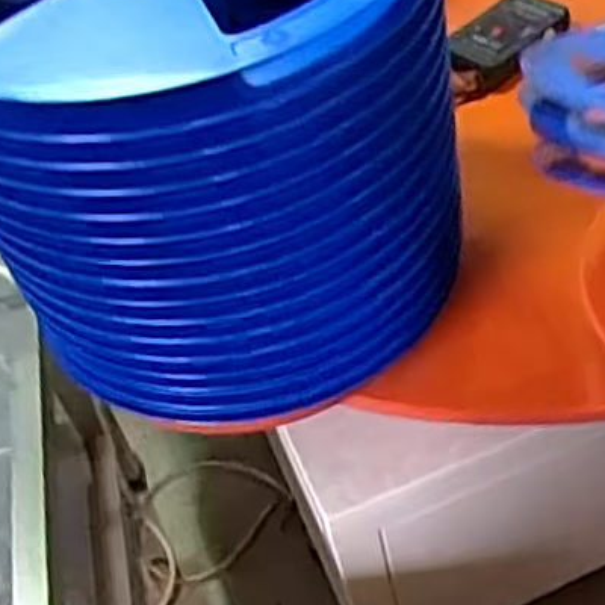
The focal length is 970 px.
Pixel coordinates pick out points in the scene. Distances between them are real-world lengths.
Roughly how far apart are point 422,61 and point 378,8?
0.056m

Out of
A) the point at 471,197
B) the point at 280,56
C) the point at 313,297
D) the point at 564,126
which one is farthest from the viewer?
the point at 471,197

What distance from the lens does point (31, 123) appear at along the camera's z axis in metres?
0.493

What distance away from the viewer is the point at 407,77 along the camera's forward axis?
531 millimetres

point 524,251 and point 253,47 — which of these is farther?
point 524,251

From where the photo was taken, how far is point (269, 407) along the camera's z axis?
645 mm

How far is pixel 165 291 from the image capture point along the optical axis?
1.860 feet

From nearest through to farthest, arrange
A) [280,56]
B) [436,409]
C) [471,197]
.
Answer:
[280,56] < [436,409] < [471,197]

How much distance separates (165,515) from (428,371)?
61.6 centimetres

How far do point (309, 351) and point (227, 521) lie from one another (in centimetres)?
65.4

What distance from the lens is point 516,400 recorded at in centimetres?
66.6

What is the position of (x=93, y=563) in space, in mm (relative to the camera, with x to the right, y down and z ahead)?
(-233, 294, 1117)

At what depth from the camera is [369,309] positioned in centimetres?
62.3

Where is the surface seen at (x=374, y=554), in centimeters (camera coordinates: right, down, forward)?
(5.9, 20.5, 78.1)

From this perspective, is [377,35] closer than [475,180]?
Yes

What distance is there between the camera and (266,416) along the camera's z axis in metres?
0.647

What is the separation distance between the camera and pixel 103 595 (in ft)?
3.628

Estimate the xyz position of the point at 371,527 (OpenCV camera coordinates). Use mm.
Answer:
(54, 177, 757)

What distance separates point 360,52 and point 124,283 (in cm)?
18.8

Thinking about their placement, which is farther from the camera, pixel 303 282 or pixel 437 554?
pixel 437 554

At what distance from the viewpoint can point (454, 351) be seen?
0.717 meters

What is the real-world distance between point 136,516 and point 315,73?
2.589 ft

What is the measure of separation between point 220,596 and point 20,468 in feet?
1.490
